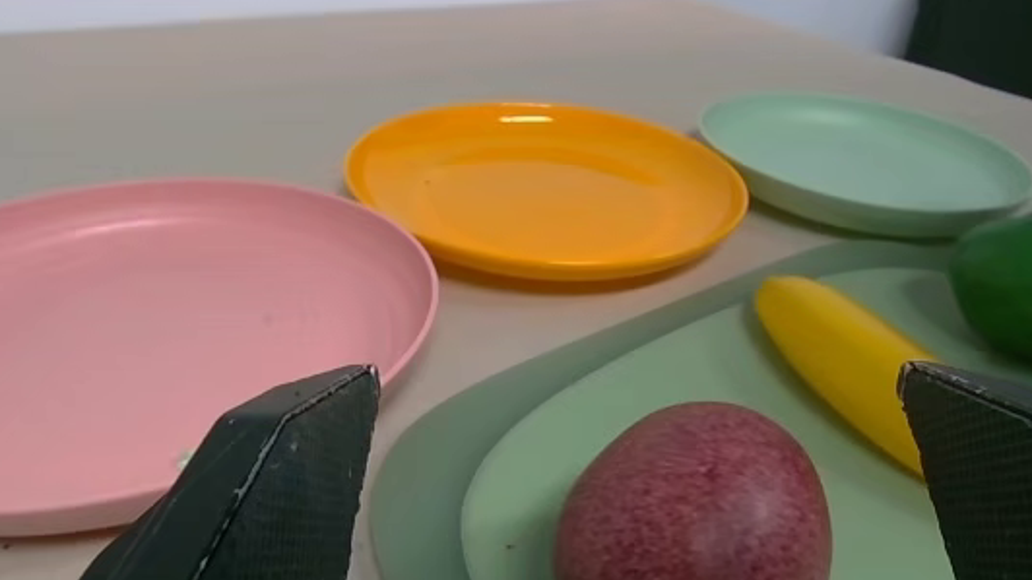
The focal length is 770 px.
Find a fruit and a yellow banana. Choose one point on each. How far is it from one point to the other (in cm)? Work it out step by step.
Fruit: pixel (695, 524), depth ~ 15.1 cm
Yellow banana: pixel (846, 354), depth ~ 24.8 cm
Gap in the image plane ~ 7.1 cm
Depth gap = 24.8 - 15.1 = 9.7 cm
Total distance = sqrt(gap in the image plane**2 + depth gap**2) = sqrt(7.1**2 + 9.7**2) = 12.0 cm
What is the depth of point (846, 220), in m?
0.37
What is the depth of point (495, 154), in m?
0.43
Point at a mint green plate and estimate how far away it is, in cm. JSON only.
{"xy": [928, 179], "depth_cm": 44.8}
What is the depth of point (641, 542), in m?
0.15
